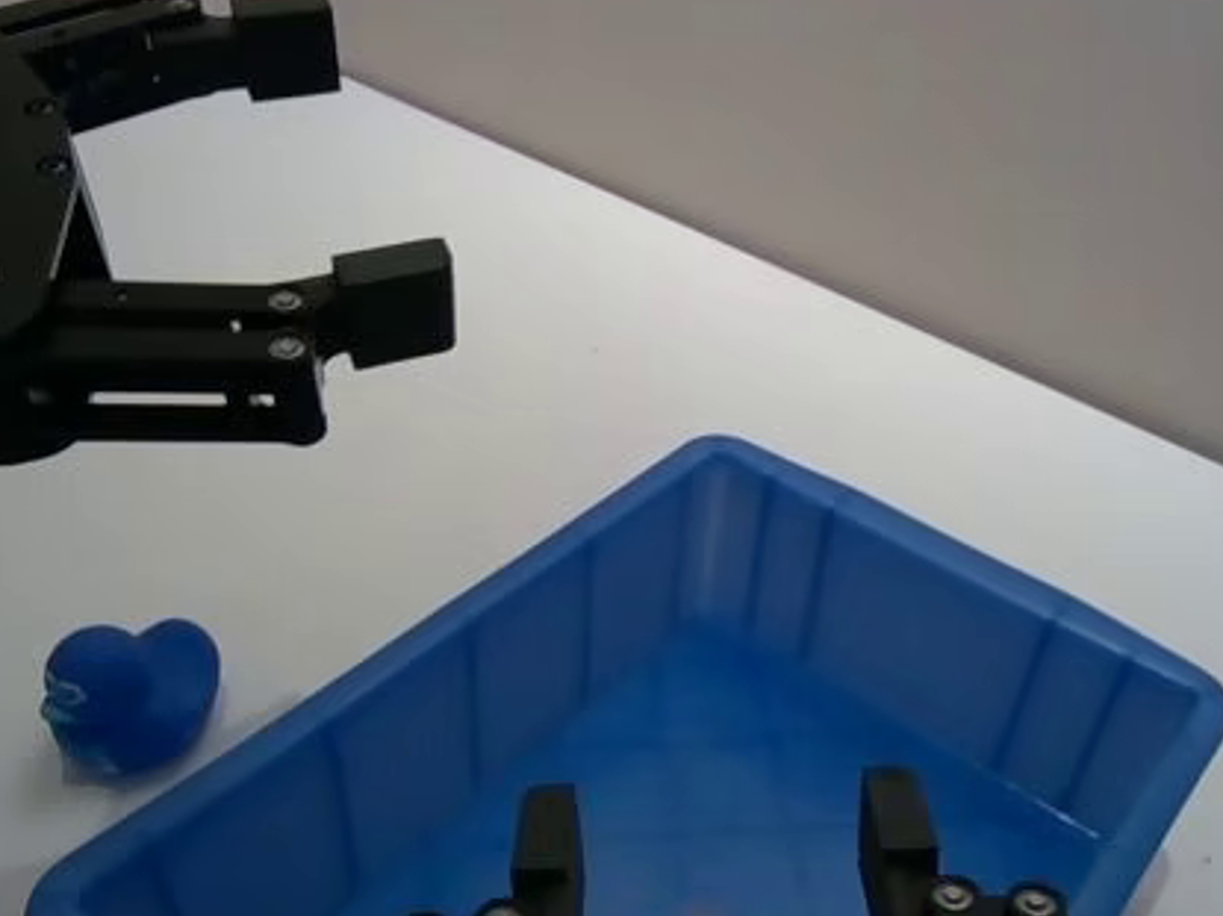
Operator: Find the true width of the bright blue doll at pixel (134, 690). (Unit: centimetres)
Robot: Maybe 5 centimetres.
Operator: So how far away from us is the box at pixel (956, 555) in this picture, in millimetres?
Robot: Maybe 347 millimetres.
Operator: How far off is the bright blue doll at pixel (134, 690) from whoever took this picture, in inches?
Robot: Somewhere near 13 inches.
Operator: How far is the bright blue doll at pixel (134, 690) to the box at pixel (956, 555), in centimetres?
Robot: Somewhere around 24 centimetres.
